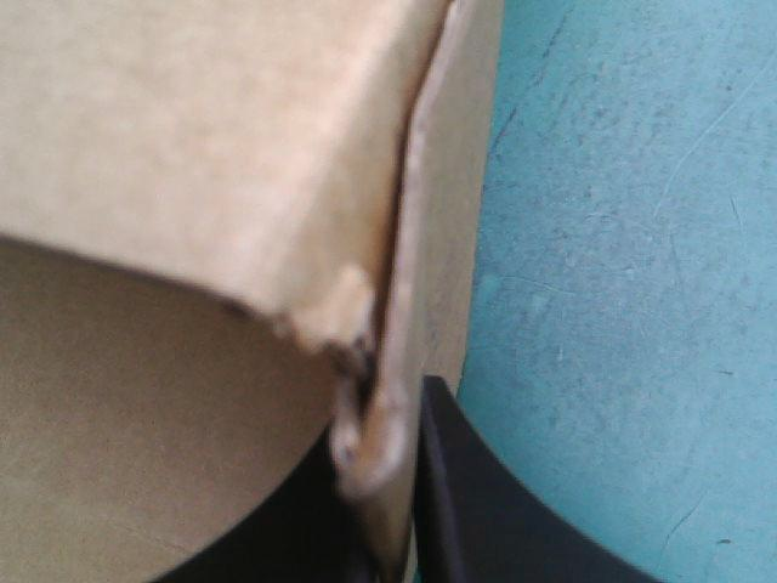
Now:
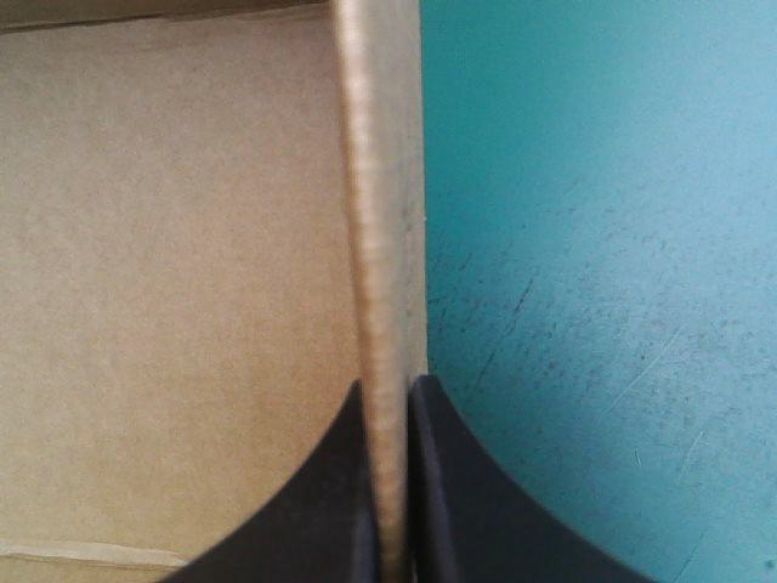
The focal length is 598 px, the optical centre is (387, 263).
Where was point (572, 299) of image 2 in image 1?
[625, 31]
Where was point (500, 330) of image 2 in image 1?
[525, 79]
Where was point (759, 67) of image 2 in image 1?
out of view
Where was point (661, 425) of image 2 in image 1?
[765, 165]
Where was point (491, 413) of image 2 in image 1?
[515, 181]
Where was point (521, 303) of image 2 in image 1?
[552, 43]
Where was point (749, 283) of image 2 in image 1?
out of view
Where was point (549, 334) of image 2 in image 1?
[595, 76]
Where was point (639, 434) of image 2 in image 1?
[735, 179]
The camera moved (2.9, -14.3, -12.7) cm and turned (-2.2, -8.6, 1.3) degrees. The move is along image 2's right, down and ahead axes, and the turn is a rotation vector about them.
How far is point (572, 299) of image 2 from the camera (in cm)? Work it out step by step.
Same point in image 1: (625, 31)
Lens distortion: small
Corrected for the turn = (625, 31) rotated by (2.2, 8.6, -1.3) degrees = (735, -22)
Shift in y = -22 - 299 = -321 px
Pixels from centre = -22 - 263 = -285 px
Depth = (focal length * move down - pixels from centre * move ahead) / shift = (598 * (-14.3) - (-285) * (-12.7)) / (-321) = (-8551.4 - 3619.5) / (-321) = -12170.9 / (-321) = 37.9 cm
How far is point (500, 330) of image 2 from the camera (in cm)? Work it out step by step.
Same point in image 1: (525, 79)
Lens distortion: small
Corrected for the turn = (525, 79) rotated by (2.2, 8.6, -1.3) degrees = (621, 40)
Shift in y = 40 - 330 = -290 px
Pixels from centre = 40 - 263 = -223 px
Depth = (focal length * move down - pixels from centre * move ahead) / shift = (598 * (-14.3) - (-223) * (-12.7)) / (-290) = (-8551.4 - 2832.1) / (-290) = -11383.5 / (-290) = 39.3 cm
